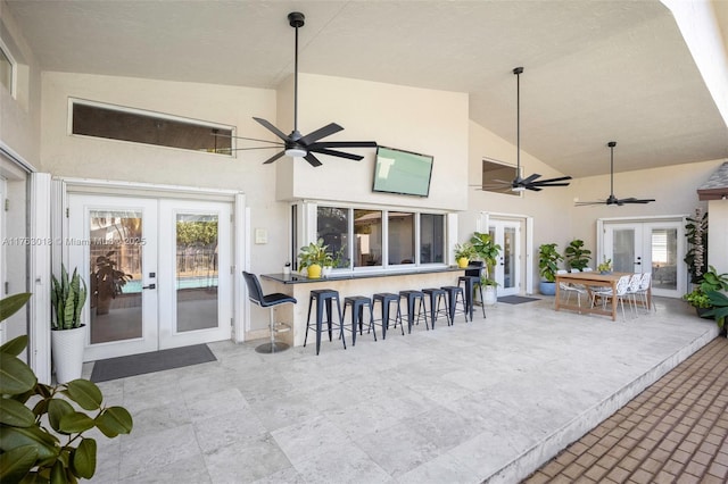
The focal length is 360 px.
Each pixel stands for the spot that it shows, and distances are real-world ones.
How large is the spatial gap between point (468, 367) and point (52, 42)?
17.1 feet

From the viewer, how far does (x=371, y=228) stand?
5.82 meters

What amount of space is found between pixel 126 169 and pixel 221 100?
1.49 m

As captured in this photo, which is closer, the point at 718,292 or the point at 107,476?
the point at 107,476

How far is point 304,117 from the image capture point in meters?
4.86

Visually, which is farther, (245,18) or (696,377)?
(696,377)

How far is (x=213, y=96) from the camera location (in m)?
4.79

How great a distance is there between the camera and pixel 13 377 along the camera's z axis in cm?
109

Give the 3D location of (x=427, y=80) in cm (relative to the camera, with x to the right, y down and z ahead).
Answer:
(98, -251, 562)

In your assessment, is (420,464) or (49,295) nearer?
(420,464)

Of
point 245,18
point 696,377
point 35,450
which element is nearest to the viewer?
point 35,450

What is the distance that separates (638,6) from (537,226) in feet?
19.8

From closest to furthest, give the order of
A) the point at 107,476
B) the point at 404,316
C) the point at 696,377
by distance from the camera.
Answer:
the point at 107,476 → the point at 696,377 → the point at 404,316

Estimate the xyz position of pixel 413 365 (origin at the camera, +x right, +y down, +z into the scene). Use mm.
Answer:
(552, 1376, 4051)

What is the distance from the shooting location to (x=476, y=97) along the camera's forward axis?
21.7ft

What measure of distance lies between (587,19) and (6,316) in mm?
5700

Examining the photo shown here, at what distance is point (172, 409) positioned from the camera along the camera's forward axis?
9.99 ft

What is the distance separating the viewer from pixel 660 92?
5891 mm

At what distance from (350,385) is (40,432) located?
8.62 ft

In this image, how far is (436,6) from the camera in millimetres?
3725

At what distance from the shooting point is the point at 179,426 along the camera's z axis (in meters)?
2.77

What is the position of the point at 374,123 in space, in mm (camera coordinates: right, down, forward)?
(163, -1792, 5477)

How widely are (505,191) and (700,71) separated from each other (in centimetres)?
390
